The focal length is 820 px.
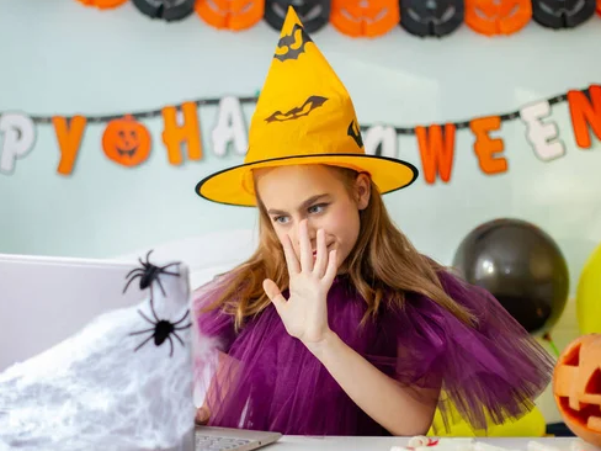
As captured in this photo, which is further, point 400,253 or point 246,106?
point 246,106

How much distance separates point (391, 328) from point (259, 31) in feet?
6.69

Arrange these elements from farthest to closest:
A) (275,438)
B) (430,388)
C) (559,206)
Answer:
(559,206) > (430,388) > (275,438)

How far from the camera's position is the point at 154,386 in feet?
3.30

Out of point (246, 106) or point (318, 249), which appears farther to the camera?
point (246, 106)

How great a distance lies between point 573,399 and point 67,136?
107 inches

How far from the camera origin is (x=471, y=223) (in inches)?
136

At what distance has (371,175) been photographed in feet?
6.42

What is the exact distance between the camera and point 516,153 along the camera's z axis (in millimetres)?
3452

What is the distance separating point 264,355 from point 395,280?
0.35 m

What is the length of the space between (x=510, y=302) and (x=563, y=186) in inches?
31.9

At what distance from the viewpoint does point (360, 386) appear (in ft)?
5.10

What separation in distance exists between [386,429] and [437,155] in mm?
1910

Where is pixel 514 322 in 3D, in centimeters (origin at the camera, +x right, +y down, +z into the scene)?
(50, 23, 190)

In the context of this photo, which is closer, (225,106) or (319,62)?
(319,62)

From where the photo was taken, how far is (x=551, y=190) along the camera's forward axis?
344 centimetres

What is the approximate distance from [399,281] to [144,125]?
77.6 inches

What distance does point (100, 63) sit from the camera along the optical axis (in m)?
3.54

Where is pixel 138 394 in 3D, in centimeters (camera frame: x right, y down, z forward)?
(-20, 21, 101)

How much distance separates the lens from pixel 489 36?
3462 millimetres

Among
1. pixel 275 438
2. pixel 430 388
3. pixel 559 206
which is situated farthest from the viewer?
pixel 559 206

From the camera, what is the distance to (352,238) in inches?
72.7

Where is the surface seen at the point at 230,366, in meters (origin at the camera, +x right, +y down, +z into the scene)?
(-0.16, 0.33, 1.89)
